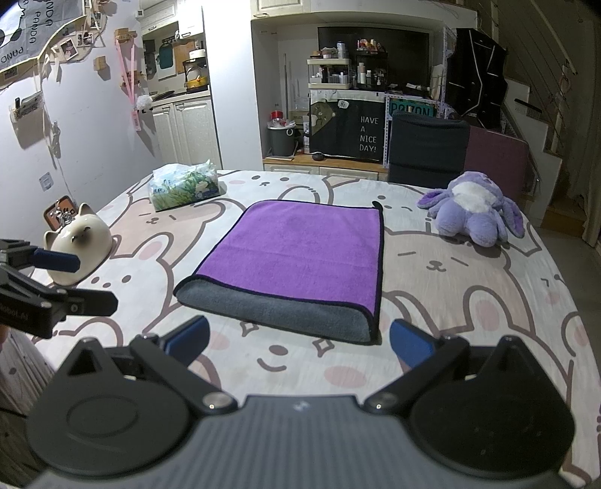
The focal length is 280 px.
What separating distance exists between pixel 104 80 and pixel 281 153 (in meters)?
1.674

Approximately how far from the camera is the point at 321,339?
34.3 centimetres

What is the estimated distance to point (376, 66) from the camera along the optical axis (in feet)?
5.711

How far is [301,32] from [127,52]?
170.5 centimetres

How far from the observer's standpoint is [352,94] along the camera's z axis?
1.851m

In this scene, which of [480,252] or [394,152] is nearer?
[480,252]

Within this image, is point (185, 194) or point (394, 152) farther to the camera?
point (394, 152)

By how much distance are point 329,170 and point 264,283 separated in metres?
1.940

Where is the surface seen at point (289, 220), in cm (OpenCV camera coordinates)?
(-2.3, -7.0, 55.5)

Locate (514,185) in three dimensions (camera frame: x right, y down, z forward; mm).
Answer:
(1547, -508, 1538)

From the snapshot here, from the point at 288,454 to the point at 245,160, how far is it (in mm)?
2547

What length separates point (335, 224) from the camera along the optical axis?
538 mm

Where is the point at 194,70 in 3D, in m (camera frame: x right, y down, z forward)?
(-1.048, -1.832, 2.177)

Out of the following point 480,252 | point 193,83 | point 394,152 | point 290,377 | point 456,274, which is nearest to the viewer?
point 290,377

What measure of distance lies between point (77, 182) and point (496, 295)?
4.357 feet

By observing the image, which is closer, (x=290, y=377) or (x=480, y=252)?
(x=290, y=377)

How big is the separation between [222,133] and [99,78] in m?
1.558

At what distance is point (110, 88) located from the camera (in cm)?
82.9

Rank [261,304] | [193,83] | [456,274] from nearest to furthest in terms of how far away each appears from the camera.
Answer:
[261,304] < [456,274] < [193,83]

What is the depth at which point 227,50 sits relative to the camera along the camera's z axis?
1.751 metres

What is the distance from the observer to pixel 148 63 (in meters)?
2.341

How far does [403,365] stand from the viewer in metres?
0.301

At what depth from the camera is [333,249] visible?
0.479m
